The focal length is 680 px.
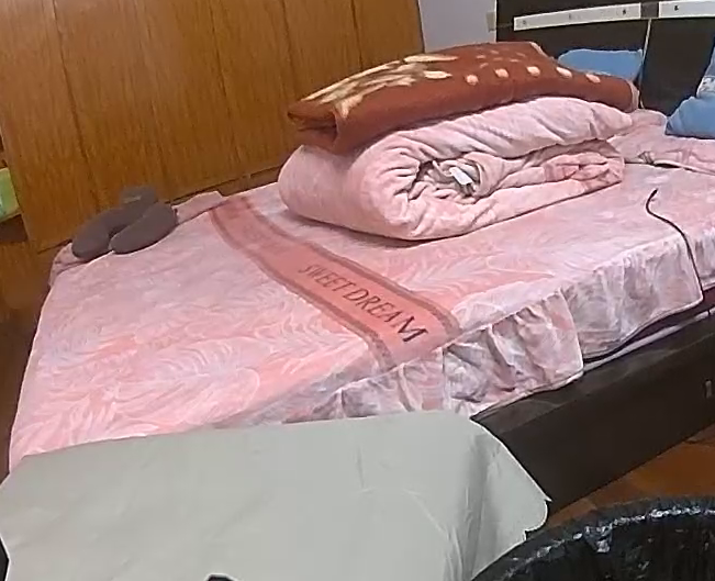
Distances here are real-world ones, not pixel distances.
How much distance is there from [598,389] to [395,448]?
64.3 cm

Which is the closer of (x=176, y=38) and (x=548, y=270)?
(x=548, y=270)

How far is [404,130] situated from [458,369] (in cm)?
52.8

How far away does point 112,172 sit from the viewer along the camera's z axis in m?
3.27

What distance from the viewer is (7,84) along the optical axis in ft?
9.70

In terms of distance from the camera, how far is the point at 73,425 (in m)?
0.95

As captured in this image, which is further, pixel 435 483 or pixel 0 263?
pixel 0 263

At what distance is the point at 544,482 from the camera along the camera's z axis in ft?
3.64

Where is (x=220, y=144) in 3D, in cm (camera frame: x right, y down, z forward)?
(-73.8, -76.7, 344.1)

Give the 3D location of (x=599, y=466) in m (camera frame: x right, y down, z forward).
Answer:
(0.444, 0.324, 1.161)

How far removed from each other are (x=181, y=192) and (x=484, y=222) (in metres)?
2.43

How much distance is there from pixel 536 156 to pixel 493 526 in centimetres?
104.0

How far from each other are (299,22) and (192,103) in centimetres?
69.1

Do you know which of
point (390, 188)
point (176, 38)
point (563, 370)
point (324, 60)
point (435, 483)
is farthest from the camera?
point (324, 60)

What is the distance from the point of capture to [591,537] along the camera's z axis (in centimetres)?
39.7

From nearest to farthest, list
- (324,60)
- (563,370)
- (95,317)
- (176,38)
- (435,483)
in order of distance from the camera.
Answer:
(435,483)
(563,370)
(95,317)
(176,38)
(324,60)

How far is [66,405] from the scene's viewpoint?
1025 mm

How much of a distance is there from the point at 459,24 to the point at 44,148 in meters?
2.17

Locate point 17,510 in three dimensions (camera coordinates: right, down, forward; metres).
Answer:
(-0.396, 0.219, 0.661)

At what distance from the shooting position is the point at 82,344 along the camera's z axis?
4.210 feet

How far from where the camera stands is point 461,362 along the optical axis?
1031 mm

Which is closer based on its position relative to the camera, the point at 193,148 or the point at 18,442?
the point at 18,442

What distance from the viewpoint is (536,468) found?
1.09 m
